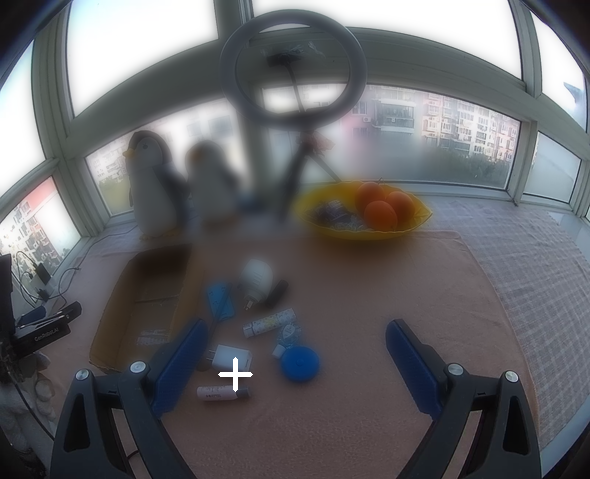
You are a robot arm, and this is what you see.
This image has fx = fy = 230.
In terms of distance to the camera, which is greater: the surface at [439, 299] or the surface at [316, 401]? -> the surface at [439, 299]
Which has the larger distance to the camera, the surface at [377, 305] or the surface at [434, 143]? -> the surface at [434, 143]
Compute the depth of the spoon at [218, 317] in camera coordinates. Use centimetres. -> around 34.7cm
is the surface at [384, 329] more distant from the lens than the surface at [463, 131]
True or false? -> false
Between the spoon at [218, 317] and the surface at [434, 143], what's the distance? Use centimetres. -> around 70.0cm
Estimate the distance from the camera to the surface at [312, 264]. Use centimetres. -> around 42.5cm
